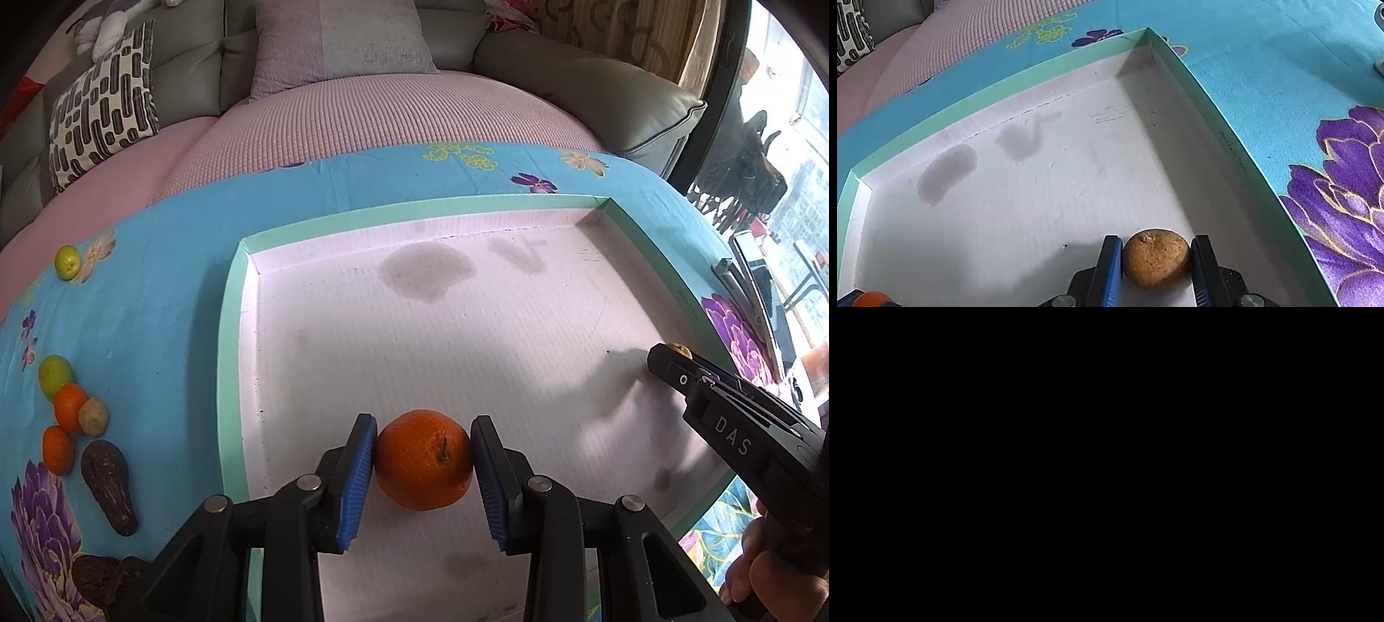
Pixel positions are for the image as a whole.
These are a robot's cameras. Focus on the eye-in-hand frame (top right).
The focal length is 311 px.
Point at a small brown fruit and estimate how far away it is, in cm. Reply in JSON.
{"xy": [1155, 264], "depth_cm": 10.8}
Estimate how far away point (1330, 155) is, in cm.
14.6
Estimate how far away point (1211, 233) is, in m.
0.135
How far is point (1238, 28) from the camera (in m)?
0.233
